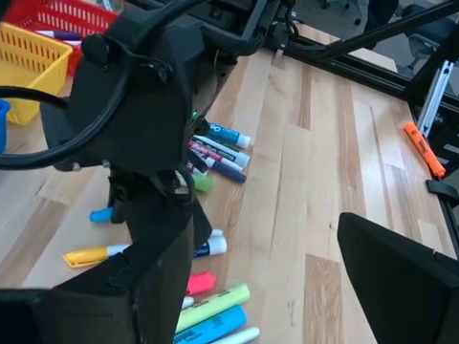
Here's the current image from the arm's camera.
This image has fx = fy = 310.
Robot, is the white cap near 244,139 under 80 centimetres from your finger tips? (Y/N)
Y
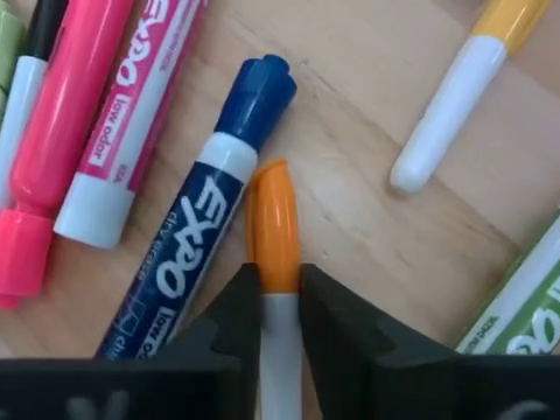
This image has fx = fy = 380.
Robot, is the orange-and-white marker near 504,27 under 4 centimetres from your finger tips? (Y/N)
N
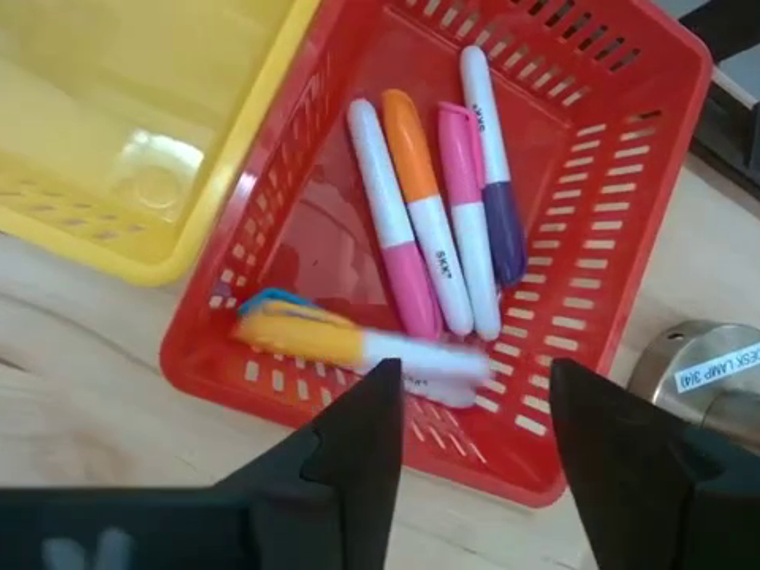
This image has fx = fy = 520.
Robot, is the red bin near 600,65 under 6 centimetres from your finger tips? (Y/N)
N
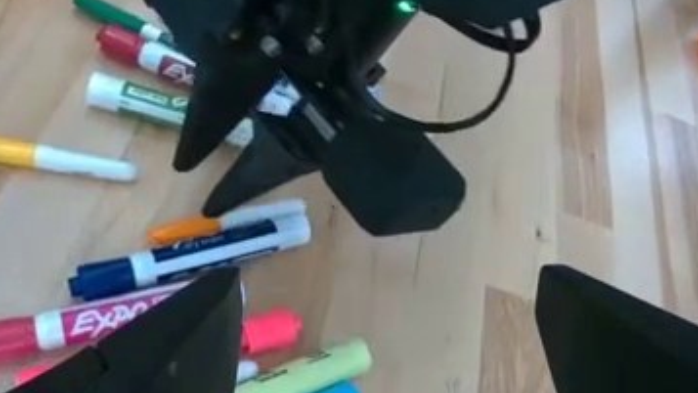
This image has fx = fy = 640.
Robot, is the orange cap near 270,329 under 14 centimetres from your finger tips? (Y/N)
N
